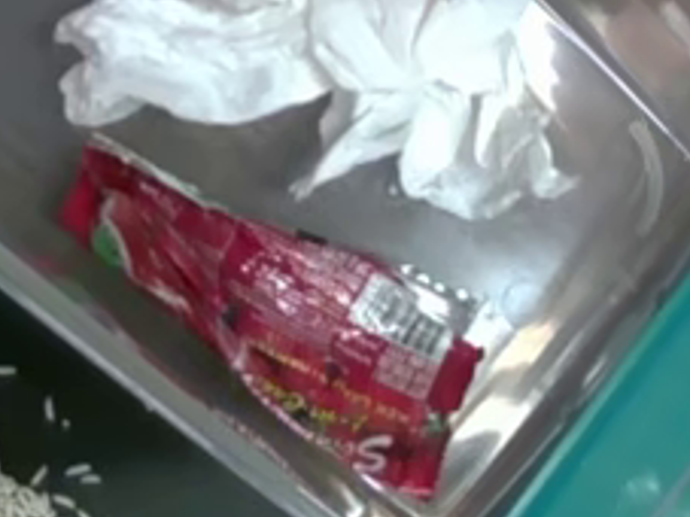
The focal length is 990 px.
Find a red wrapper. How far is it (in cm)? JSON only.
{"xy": [284, 323], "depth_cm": 29.8}
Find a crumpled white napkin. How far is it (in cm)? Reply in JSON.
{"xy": [311, 1], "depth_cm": 26.2}
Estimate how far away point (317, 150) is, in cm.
30.4
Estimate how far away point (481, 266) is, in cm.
32.6
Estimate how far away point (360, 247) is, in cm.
31.3
